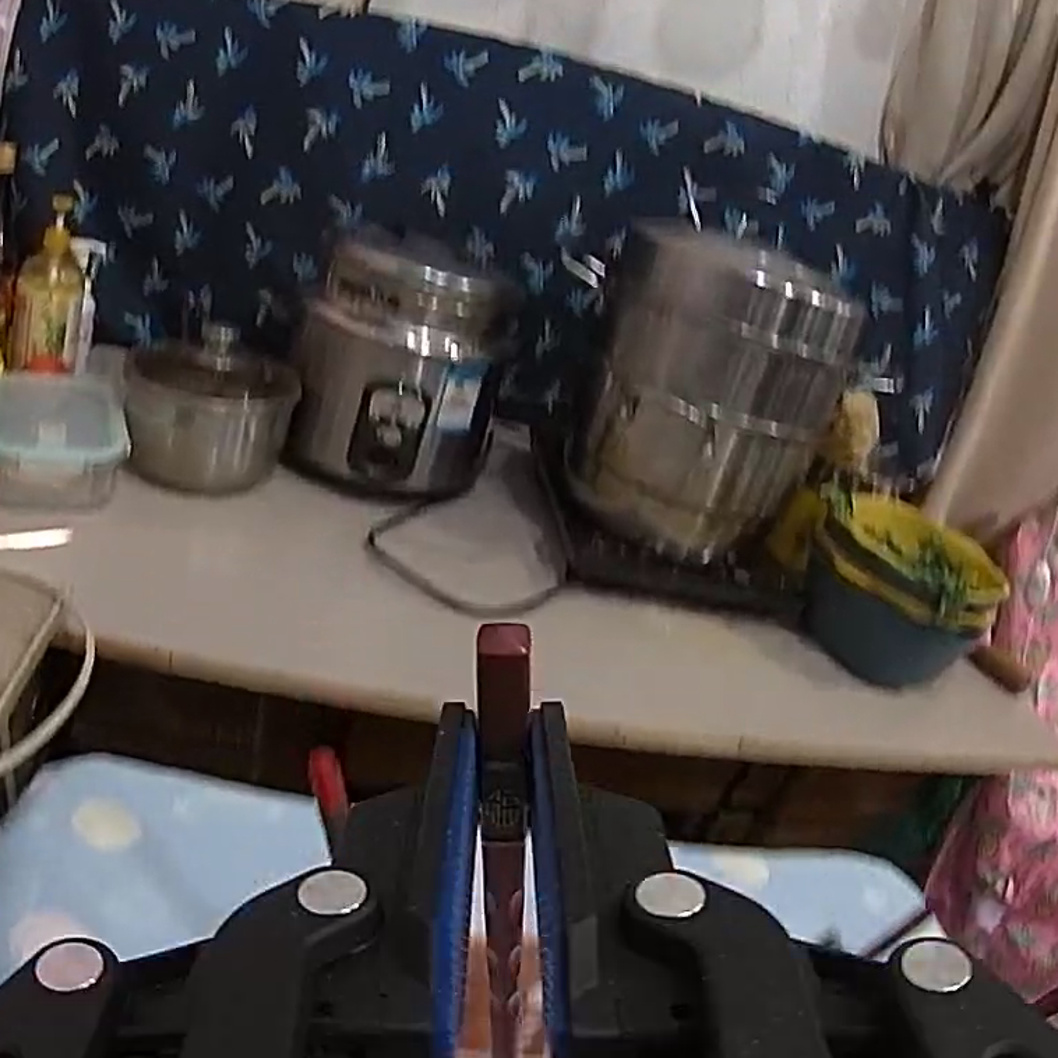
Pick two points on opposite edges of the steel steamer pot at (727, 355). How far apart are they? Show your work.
Physical size ~ 32.2 cm
Edge pixels: (621, 533), (742, 242)
Size in pixels = sqrt((742 - 621)**2 + (533 - 242)**2) = 315 px
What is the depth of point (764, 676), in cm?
81.4
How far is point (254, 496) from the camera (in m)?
0.86
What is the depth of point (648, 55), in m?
1.10
